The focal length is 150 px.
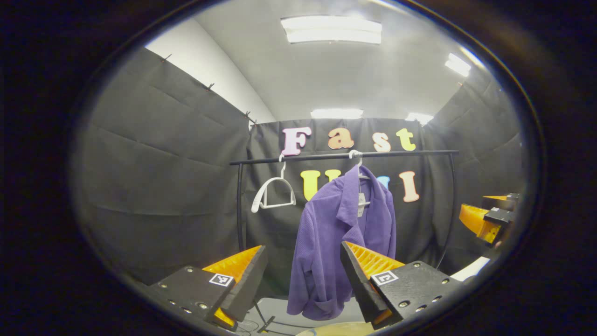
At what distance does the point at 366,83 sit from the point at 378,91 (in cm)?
28.6

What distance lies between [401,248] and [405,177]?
2.356 ft

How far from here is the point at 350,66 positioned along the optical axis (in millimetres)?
1541

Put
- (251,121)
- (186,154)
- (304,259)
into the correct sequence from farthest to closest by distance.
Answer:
(251,121)
(186,154)
(304,259)

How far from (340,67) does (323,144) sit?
4.842ft

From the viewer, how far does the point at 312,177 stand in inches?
49.36

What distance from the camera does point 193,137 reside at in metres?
0.819

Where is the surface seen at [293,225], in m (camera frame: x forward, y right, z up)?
(1.084, -0.045, -0.493)

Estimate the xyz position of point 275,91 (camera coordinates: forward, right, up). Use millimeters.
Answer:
(2311, -421, 1597)

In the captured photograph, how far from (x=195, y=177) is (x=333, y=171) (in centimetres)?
106.5

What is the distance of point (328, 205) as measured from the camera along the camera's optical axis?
0.369m

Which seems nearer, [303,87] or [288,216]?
[288,216]

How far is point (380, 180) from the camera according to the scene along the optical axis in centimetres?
110.4

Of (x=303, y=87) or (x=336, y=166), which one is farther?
(x=303, y=87)

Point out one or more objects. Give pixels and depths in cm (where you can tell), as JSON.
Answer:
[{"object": "white plastic hanger", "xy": [360, 176]}, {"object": "black metal clothes rail", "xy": [345, 155], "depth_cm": 48.6}, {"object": "purple corduroy jacket", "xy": [326, 242], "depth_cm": 35.2}]

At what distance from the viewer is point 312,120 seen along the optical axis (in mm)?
1462

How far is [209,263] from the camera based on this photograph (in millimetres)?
708

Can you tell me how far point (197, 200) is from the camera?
2.632 ft
